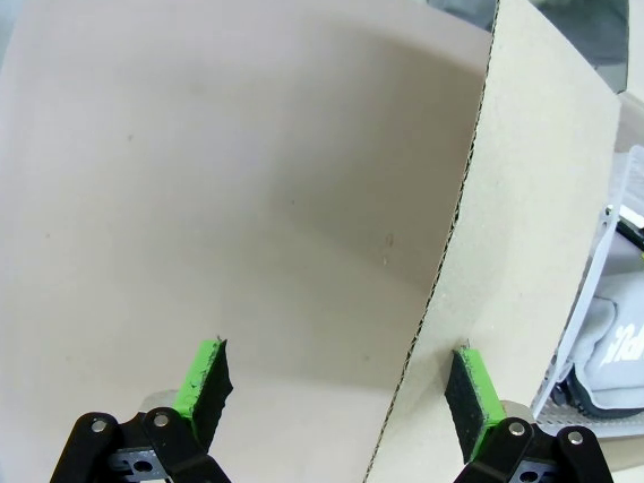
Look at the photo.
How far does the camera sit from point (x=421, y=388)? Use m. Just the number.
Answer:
0.139
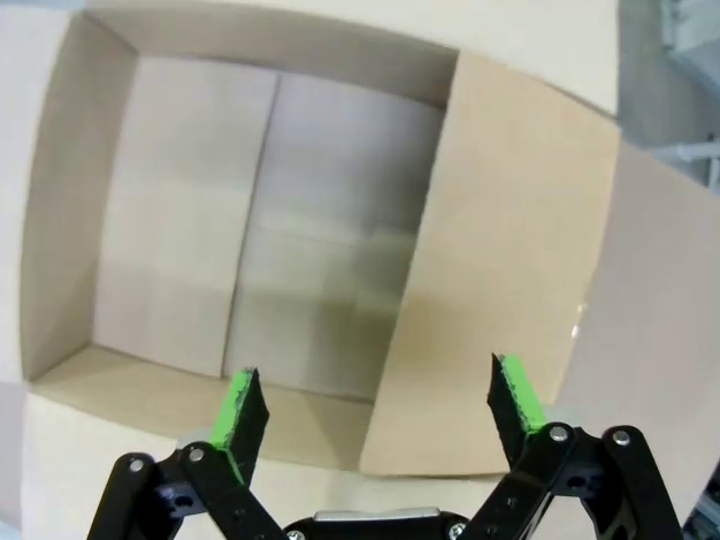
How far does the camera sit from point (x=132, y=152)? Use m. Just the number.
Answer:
0.301
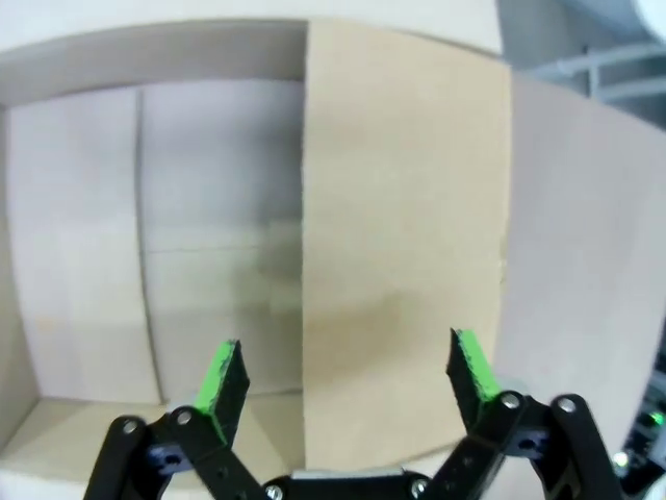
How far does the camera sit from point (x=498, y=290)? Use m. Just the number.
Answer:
0.205
